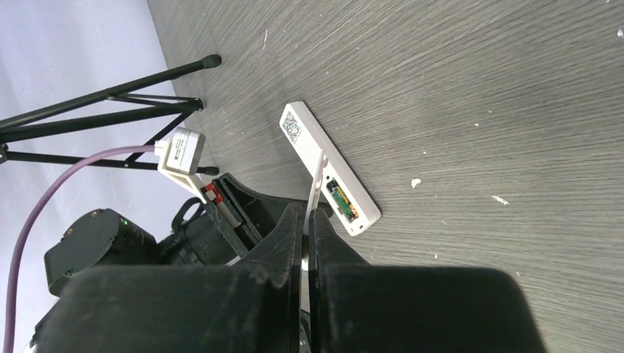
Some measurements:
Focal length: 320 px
Camera distance of pixel (x=416, y=222)? Answer in a sentence. Seen from the camera, pixel (x=416, y=222) lies at a depth of 26.6 centimeters.
What distance is pixel (x=245, y=248) from the camera at? Answer in a sentence. The distance from the camera to pixel (x=245, y=248) comes out to 29.4 centimeters.
So how far is pixel (x=245, y=248) from pixel (x=540, y=282)? Answer in a sentence. The distance of pixel (x=245, y=248) from pixel (x=540, y=282) is about 22.7 centimeters.
Work out how far pixel (x=540, y=282) is from the camera's viewpoint. Answer in a sentence. The distance between the lens and pixel (x=540, y=282) is 19.9 centimeters.
Would you say pixel (x=516, y=60) lies more than 8.1 centimeters from where the camera is? yes
Pixel (x=562, y=251) closer than pixel (x=440, y=244)? yes
